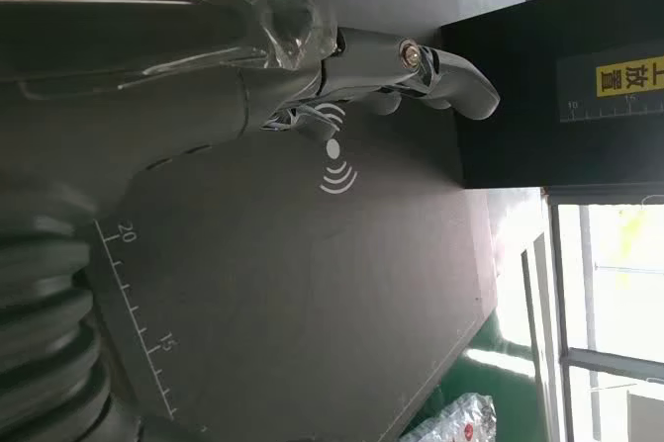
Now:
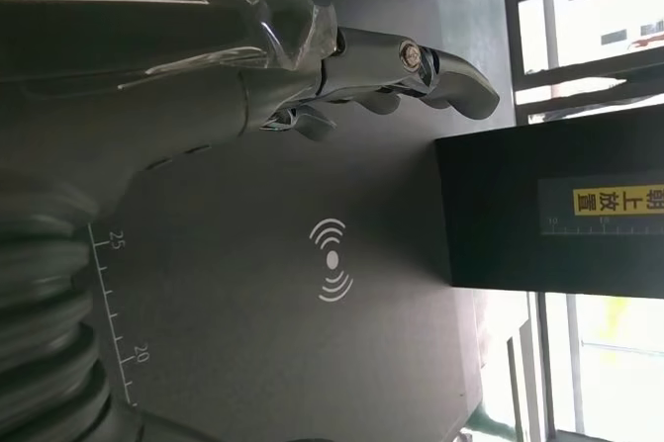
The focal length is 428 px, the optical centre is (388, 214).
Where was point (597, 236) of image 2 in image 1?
[621, 118]
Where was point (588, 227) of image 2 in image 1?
[612, 109]
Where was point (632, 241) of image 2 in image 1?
[661, 120]
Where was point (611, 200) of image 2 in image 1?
[638, 75]
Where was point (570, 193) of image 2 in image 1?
[592, 71]
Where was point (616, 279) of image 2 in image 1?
[642, 164]
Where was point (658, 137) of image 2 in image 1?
out of view
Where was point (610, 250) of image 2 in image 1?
[635, 133]
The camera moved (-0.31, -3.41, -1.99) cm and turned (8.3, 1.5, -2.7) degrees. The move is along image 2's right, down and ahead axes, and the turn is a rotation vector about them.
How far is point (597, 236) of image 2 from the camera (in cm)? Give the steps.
Match in image 1: (621, 118)
Lens distortion: small
Without the rotation = (621, 118) rotated by (-8.3, -1.5, 2.7) degrees = (605, 193)
Parallax in y = 193 - 236 = -43 px
Pixels from centre = 193 - 214 = -21 px
Depth = (focal length × move down - pixels from centre × move ahead) / parallax = (428 × (-3.41) - (-21) × (-1.99)) / (-43) = (-1459.48 - 41.79) / (-43) = -1501.27 / (-43) = 34.9 cm
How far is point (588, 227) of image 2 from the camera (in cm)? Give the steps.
Match in image 1: (612, 109)
Lens distortion: small
Without the rotation = (612, 109) rotated by (-8.3, -1.5, 2.7) degrees = (596, 184)
Parallax in y = 184 - 227 = -43 px
Pixels from centre = 184 - 214 = -30 px
Depth = (focal length × move down - pixels from centre × move ahead) / parallax = (428 × (-3.41) - (-30) × (-1.99)) / (-43) = (-1459.48 - 59.7) / (-43) = -1519.18 / (-43) = 35.3 cm
